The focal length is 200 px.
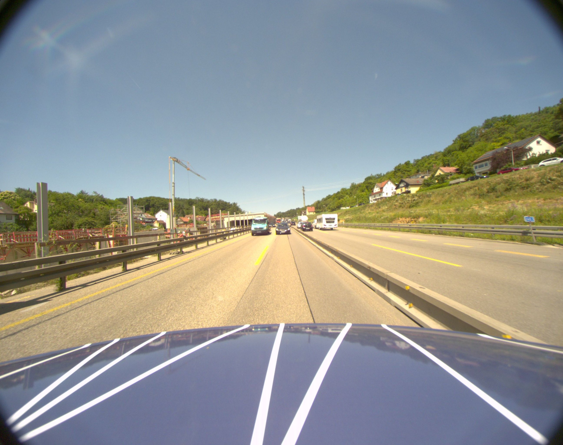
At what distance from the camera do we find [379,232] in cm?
2276

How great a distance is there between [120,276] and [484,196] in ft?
166

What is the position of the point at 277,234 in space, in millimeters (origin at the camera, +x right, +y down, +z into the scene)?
(-580, 1252, 24710)

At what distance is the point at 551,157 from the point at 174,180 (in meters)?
105

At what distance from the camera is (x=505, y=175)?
1448 inches

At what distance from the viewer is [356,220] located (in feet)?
156

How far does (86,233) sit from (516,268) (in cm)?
4285

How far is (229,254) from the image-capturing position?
11.0 m

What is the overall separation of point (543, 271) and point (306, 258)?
7.25 meters

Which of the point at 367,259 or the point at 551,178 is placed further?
the point at 551,178

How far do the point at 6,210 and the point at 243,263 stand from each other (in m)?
97.6

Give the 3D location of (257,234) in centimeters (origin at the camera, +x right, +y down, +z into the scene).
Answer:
(-299, 112, 2362)

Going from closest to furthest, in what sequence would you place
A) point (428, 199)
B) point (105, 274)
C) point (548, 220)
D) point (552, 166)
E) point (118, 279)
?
point (118, 279) < point (105, 274) < point (548, 220) < point (552, 166) < point (428, 199)

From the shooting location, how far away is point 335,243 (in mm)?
14037

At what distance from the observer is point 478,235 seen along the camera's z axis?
1591 cm

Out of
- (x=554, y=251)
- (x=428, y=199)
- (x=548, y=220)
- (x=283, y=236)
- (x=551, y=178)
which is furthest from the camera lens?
(x=428, y=199)

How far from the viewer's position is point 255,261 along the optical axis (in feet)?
28.1

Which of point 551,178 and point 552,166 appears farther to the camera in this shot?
point 552,166

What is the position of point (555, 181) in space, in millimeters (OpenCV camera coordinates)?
(37826, -5917, 27407)

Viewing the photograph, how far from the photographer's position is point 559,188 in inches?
1040

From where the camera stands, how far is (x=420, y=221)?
87.3 feet

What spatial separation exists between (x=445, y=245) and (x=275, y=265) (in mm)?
10441
